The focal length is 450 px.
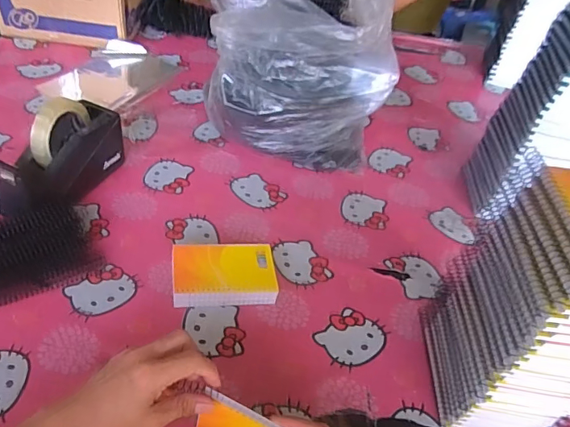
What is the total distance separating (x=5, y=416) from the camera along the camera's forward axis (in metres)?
0.402

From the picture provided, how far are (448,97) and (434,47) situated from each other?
0.866 feet

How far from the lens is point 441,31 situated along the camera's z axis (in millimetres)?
2675

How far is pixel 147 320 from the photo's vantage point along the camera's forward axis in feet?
1.724

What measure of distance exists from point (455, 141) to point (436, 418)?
1.997 feet

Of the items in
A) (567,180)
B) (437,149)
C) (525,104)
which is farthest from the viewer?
(437,149)

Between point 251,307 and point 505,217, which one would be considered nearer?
point 505,217

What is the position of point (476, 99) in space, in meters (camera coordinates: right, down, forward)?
(0.410, -0.242, 1.126)

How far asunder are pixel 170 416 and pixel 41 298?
26.9 cm

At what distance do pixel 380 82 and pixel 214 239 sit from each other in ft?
1.140

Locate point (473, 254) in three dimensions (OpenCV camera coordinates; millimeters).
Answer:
(192, 48, 505)

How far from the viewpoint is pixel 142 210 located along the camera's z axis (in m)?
0.665

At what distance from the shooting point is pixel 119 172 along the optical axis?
72.0cm

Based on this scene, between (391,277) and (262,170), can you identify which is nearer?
(391,277)

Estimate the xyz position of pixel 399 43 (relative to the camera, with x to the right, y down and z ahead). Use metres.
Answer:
(0.279, -0.425, 1.299)

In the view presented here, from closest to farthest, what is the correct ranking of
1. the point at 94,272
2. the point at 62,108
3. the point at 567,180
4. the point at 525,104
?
the point at 567,180 < the point at 94,272 < the point at 62,108 < the point at 525,104

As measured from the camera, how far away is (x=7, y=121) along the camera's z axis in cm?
78.4

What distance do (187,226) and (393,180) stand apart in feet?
1.228

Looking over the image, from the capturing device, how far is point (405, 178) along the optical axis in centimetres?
84.3

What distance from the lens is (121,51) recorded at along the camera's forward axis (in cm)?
101.1

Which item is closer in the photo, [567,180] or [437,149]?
[567,180]

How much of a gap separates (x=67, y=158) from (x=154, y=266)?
0.202m

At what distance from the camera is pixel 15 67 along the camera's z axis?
930 millimetres
